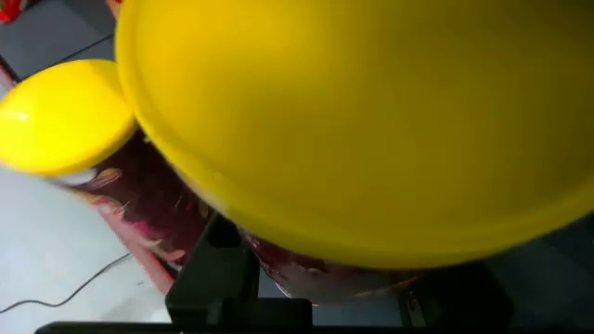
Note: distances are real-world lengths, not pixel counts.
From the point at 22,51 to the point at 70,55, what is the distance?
75 millimetres

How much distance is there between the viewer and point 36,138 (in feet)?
0.430

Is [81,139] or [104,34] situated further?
[104,34]

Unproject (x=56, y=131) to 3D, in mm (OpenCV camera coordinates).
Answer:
(-106, -16, 133)

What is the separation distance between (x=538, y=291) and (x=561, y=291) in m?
0.021

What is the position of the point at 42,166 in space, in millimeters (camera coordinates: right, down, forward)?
(-105, -1, 125)

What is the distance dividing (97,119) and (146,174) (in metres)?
0.037

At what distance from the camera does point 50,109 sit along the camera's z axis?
13.9 cm

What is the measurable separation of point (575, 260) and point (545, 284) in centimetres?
4.5

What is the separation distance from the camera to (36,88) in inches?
5.76

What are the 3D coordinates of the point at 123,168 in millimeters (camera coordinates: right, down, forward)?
(-84, 0, 146)

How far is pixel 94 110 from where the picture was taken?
138mm

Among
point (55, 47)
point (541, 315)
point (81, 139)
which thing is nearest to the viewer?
point (81, 139)

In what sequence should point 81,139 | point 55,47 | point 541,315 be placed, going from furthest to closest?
point 55,47, point 541,315, point 81,139

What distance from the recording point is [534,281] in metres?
0.306

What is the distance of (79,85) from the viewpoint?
14.6cm

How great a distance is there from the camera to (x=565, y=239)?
312 millimetres

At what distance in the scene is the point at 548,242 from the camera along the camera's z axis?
0.324 metres

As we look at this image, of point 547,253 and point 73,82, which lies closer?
point 73,82

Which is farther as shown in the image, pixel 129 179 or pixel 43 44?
pixel 43 44

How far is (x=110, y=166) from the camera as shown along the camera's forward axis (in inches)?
5.45

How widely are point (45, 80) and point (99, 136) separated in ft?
0.171
